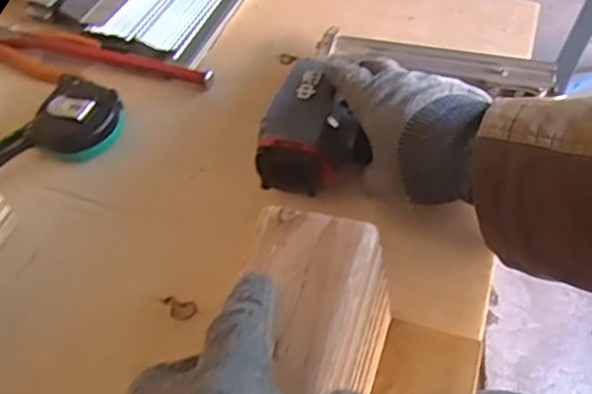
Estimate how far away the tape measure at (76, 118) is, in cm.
54.6
